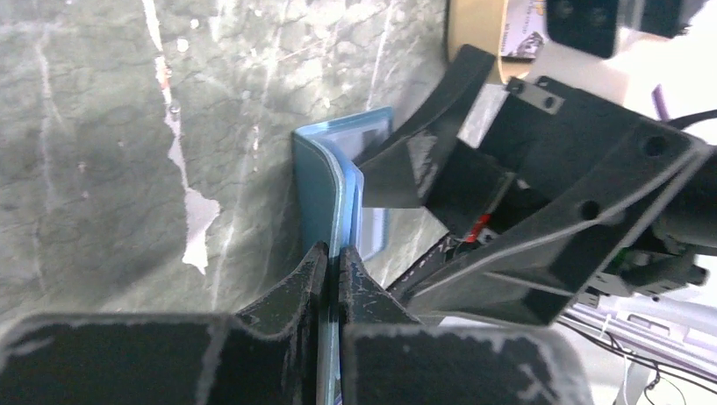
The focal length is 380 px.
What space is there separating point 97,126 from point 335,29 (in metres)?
0.119

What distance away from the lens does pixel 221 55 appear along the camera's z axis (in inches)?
5.63

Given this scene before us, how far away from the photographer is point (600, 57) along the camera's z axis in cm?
18.4

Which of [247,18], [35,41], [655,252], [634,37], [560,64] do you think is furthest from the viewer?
[655,252]

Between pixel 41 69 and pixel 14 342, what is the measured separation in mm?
101

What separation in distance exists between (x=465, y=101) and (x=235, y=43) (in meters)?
0.125

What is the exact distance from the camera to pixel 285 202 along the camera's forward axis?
19.3cm

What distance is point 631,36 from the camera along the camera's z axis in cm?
17.3

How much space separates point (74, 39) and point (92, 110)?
0.066 ft

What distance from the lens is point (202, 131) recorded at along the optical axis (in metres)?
0.145

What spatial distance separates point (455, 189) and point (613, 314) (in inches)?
26.38

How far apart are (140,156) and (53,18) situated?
0.045 metres

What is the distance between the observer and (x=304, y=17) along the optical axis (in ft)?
0.560

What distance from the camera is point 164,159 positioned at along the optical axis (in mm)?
136

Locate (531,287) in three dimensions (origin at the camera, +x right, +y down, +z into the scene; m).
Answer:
(0.082, 0.041, 0.180)

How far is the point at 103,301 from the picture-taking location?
0.432ft

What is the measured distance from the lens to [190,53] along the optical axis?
0.436 feet

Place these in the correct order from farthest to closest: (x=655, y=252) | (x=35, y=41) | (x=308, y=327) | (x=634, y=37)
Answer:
(x=655, y=252) > (x=634, y=37) > (x=35, y=41) > (x=308, y=327)

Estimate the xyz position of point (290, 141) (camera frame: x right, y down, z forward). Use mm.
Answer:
(-33, -30, 184)

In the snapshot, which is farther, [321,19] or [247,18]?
[321,19]

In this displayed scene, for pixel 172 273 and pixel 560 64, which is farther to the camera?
pixel 560 64

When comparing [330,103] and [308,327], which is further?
[330,103]

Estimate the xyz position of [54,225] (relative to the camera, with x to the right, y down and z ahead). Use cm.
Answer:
(-9.3, 0.7, 11.3)
